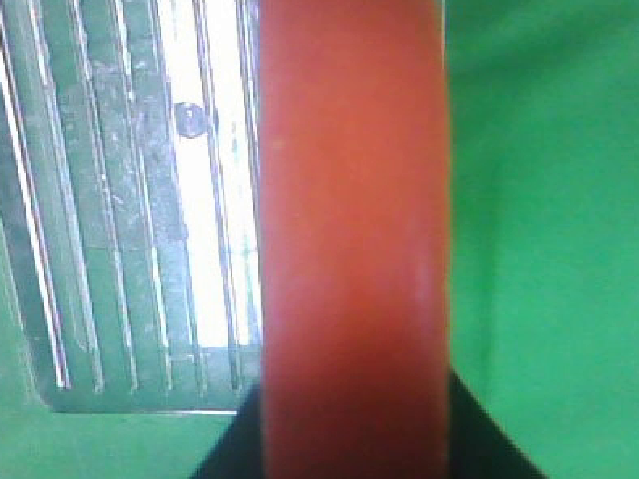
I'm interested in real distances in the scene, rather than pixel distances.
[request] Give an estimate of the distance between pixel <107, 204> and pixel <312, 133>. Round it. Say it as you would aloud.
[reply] Eighteen centimetres
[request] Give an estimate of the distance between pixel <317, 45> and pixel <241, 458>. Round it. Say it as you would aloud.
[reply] Five centimetres
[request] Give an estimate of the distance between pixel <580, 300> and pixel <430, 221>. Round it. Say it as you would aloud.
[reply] Seventeen centimetres
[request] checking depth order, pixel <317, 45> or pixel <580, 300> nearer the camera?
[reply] Pixel <317, 45>
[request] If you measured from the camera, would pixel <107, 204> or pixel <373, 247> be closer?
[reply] Pixel <373, 247>
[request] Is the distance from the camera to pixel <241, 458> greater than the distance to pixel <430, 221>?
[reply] Yes
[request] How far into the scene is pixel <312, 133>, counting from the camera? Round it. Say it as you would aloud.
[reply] Seven centimetres
